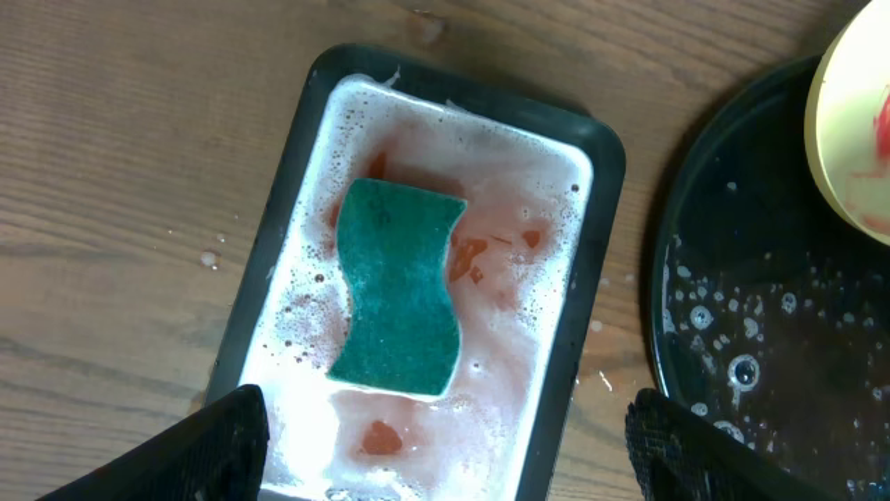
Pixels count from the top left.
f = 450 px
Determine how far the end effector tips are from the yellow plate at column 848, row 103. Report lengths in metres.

~0.366 metres

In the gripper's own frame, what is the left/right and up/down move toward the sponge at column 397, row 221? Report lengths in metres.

0.030 metres left, 0.032 metres down

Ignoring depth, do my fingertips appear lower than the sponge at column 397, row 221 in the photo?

yes

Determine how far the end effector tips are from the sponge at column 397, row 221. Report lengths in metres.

~0.187 metres

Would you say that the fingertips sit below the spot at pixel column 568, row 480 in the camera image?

no

